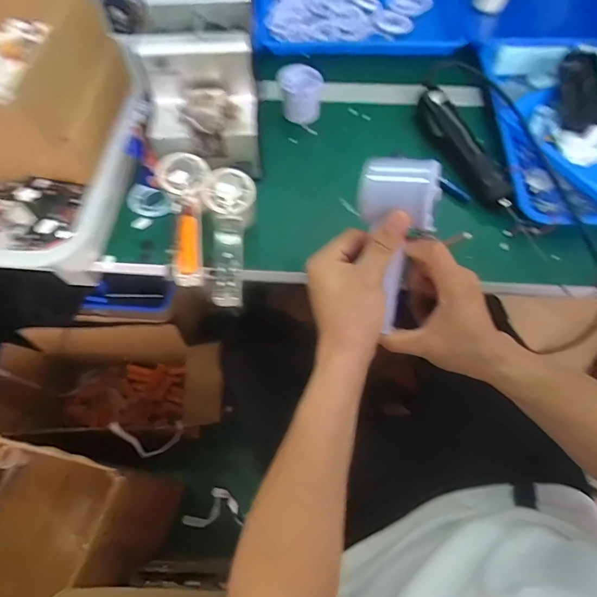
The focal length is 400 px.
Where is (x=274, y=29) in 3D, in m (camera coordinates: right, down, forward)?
(-0.040, -0.450, 0.661)

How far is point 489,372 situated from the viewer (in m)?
0.369

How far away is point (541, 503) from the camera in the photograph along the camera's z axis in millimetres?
459

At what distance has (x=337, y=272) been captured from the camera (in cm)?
34.6

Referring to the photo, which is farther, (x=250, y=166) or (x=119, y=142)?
(x=250, y=166)

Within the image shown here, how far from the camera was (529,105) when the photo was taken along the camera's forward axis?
1.747 ft

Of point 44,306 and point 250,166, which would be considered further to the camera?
point 44,306

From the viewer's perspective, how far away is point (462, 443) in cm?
55.5

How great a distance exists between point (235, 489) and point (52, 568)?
0.464 metres

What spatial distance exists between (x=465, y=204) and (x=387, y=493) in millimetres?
448

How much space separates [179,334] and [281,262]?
48.4 cm

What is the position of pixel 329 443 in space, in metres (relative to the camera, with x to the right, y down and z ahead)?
(0.027, 0.127, 0.346)

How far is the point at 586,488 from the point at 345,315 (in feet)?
1.374

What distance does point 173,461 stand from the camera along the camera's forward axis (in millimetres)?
1014

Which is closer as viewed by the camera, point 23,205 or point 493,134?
point 23,205

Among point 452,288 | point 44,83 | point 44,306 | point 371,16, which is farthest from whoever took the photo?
point 44,306

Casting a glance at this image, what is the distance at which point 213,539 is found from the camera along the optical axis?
992 millimetres

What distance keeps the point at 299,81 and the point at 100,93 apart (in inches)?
10.10

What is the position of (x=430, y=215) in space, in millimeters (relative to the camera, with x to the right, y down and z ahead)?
(112, -71, 336)

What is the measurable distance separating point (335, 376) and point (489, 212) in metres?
0.304

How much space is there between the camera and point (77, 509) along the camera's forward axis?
1001 millimetres

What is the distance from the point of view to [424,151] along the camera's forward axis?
21.13 inches

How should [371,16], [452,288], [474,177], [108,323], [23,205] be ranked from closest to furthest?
[452,288]
[23,205]
[474,177]
[371,16]
[108,323]
